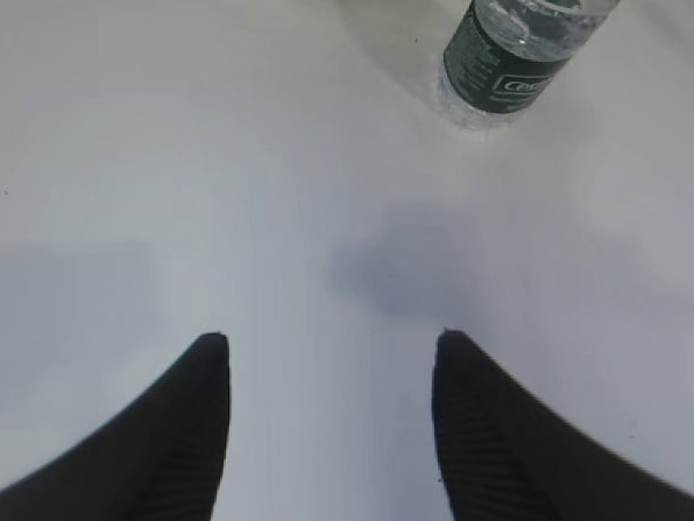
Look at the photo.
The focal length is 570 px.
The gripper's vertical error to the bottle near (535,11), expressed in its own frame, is 69 millimetres up.
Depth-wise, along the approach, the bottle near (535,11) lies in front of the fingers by 172 millimetres.
